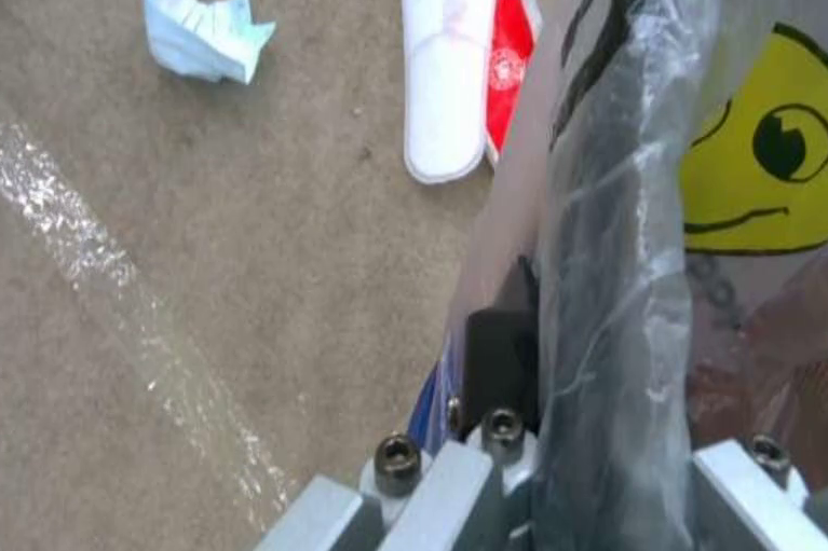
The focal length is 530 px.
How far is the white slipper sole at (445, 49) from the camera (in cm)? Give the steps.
Real span ≈ 9.5 cm
Opposite edges: (404, 49), (490, 49)
Span in the image = 490 - 404 = 86 px
Distance from the camera = focal length × real span / span in the image = 530 × 9.5 / 86 = 58.5 cm
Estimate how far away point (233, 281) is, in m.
0.467
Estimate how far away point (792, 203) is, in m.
0.156
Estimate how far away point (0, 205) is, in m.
0.433
